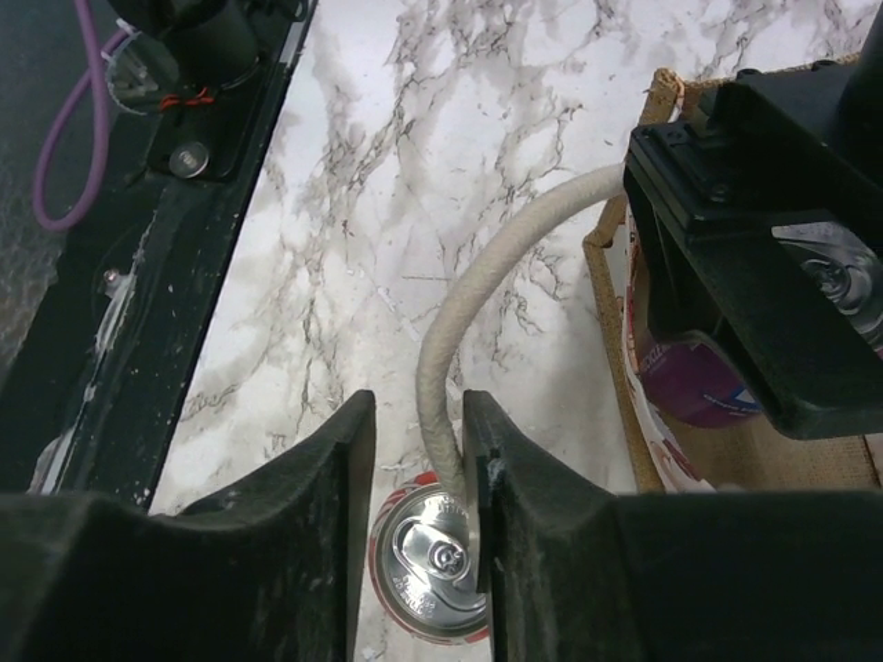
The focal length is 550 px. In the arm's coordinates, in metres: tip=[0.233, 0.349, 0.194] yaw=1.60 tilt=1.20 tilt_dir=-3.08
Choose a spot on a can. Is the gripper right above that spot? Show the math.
Can: pixel (421, 568)
Spot straight below the gripper: (419, 400)
Offset right in the image ≈ -0.007 m
Offset up in the image ≈ -0.049 m
Image right, in the arm's axes = (cos(yaw), sin(yaw)) = (cos(1.60), sin(1.60)) = (-0.029, 1.000)
Image up, in the arm's axes = (-sin(yaw), cos(yaw)) = (-1.000, -0.029)
Move = offset right × image right + offset up × image up = -0.007 × (-0.029, 1.000) + (-0.049) × (-1.000, -0.029) = (0.049, -0.006) m
New position = tip + move = (0.233, 0.349) + (0.049, -0.006) = (0.282, 0.343) m
Length of the move = √(0.049² + (-0.006)²) = 0.049 m
Lined up (within 0.02 m)? 0.049 ≥ 0.02, so no
